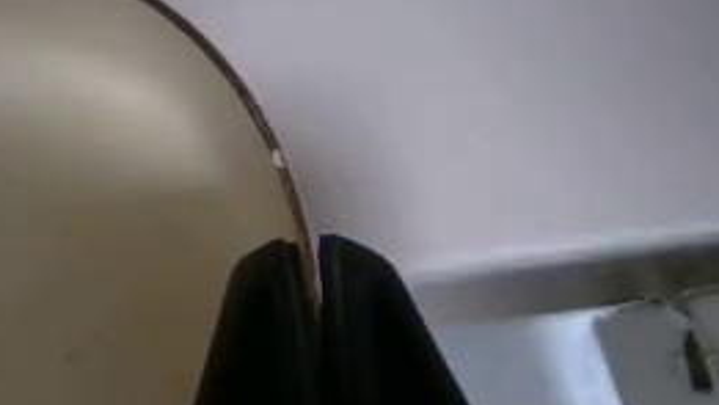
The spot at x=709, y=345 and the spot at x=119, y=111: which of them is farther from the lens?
the spot at x=709, y=345
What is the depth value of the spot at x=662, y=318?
roughly 40.7 cm
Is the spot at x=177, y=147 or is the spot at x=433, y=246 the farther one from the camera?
the spot at x=433, y=246
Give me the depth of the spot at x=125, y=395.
roughly 14.0 cm
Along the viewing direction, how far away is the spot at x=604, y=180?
roughly 19.7 cm
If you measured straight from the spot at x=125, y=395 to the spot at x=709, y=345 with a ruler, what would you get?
roughly 29.1 cm
